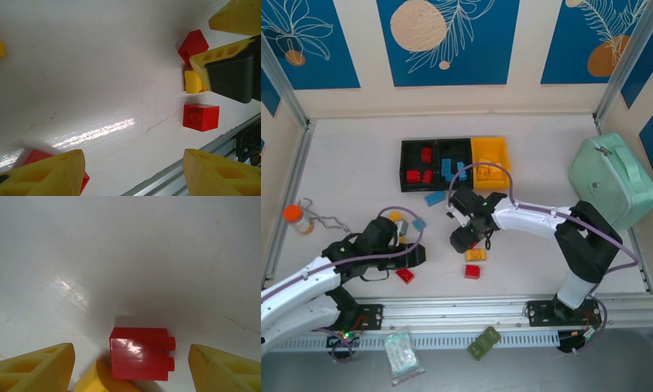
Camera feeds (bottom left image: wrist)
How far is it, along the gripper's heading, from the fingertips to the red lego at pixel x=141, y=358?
0.005 metres.
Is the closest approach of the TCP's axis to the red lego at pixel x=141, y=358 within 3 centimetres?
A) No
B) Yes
B) Yes
